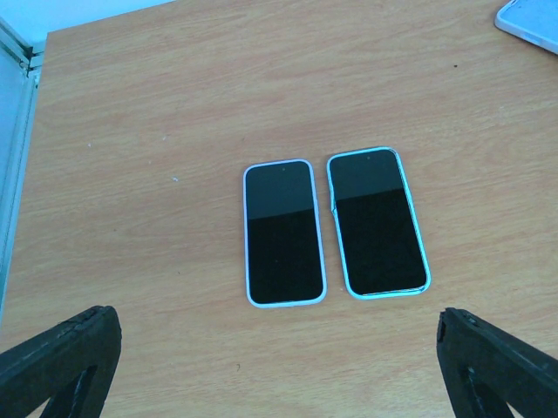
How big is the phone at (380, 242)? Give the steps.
Actual span ~ 15.2 cm
Edges: (362, 150), (391, 296)
Apparent span = sqrt((391 - 362)**2 + (296 - 150)**2) = 149 px
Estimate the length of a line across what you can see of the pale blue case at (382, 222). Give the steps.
Actual span ~ 7.7 cm
Edges: (337, 231), (415, 216)
Apparent span = sqrt((415 - 337)**2 + (231 - 216)**2) = 79 px
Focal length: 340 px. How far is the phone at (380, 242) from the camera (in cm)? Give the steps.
Depth = focal length * actual span / apparent span = 340 * 15.2 / 149 = 34.7 cm
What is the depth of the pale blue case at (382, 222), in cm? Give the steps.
Depth = focal length * actual span / apparent span = 340 * 7.7 / 79 = 33.1 cm
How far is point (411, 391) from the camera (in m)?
0.284
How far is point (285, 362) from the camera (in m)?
0.307
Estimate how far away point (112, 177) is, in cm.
41.0
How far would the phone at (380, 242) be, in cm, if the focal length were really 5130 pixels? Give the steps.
Depth = focal length * actual span / apparent span = 5130 * 15.2 / 149 = 523.3 cm
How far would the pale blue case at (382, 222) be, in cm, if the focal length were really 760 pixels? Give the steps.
Depth = focal length * actual span / apparent span = 760 * 7.7 / 79 = 74.1 cm
